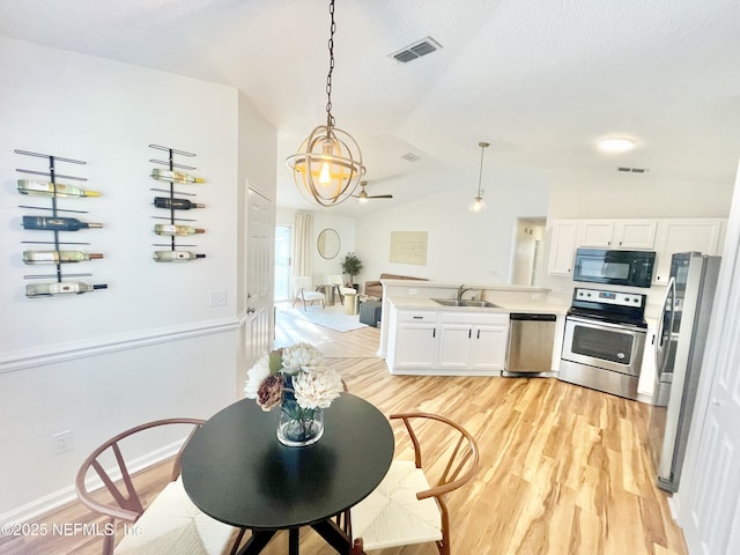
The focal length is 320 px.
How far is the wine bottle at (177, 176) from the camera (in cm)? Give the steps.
Endpoints: (151, 173), (204, 180)
Physical size ≈ 33.9 cm
Apparent size = √((204 − 151)² + (180 − 173)²) = 53 px
Distance = focal length × physical size / apparent size = 320 × 33.9 / 53 = 204.7 cm
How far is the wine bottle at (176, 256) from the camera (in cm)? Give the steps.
Endpoints: (153, 256), (206, 256)
Physical size ≈ 34.4 cm
Apparent size = 206 − 153 = 53 px
Distance = focal length × physical size / apparent size = 320 × 34.4 / 53 = 207.7 cm
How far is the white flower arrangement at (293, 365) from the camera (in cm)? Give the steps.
Endpoints: (244, 391), (345, 388)
Physical size ≈ 36.5 cm
Apparent size = √((345 − 244)² + (391 − 388)²) = 101 px
Distance = focal length × physical size / apparent size = 320 × 36.5 / 101 = 115.6 cm
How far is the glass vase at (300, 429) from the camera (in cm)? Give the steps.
Endpoints: (276, 429), (323, 429)
Physical size ≈ 18.5 cm
Apparent size = 323 − 276 = 47 px
Distance = focal length × physical size / apparent size = 320 × 18.5 / 47 = 126.0 cm
